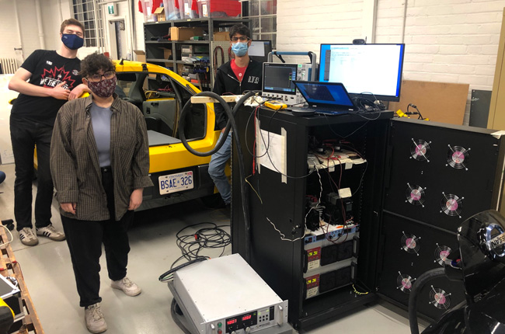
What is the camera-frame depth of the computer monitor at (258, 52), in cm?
532.4
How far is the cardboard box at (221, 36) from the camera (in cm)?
596.9
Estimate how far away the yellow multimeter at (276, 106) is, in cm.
243.0
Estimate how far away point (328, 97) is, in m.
2.29
